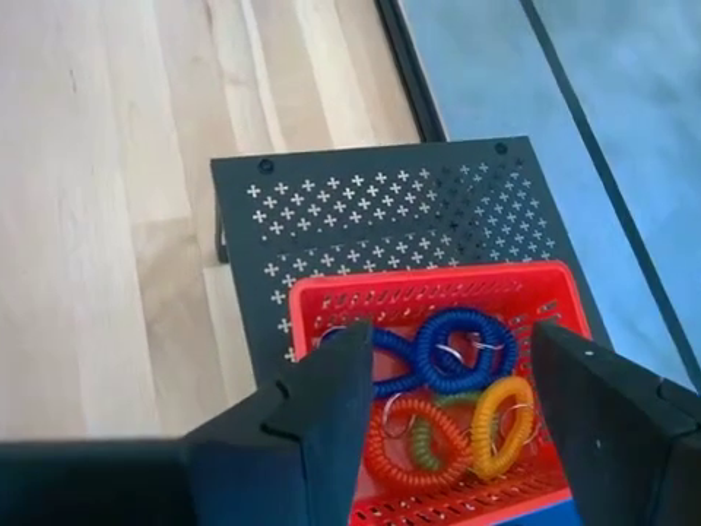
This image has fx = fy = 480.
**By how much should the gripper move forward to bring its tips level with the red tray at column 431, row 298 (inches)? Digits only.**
5.2

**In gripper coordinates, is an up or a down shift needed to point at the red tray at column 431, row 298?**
down

